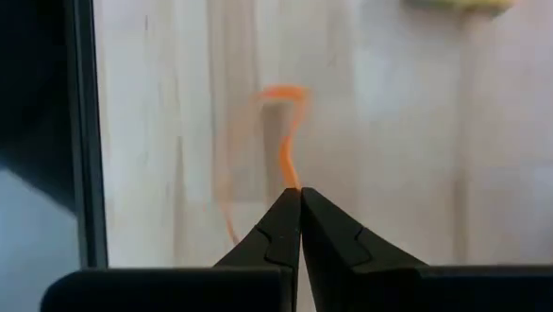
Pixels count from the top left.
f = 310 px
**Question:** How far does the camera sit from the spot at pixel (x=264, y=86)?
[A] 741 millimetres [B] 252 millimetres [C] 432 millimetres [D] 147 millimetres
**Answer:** [D] 147 millimetres

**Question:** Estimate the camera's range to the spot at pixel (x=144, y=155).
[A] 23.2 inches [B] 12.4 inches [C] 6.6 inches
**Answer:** [C] 6.6 inches

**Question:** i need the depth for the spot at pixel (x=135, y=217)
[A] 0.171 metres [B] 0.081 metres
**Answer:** [A] 0.171 metres

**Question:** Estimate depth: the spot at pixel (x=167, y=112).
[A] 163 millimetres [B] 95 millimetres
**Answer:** [A] 163 millimetres

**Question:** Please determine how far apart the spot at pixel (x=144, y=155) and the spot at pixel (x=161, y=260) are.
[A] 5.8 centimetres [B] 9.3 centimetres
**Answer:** [A] 5.8 centimetres

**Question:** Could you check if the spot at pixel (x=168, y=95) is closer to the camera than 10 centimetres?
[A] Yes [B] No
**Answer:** [B] No

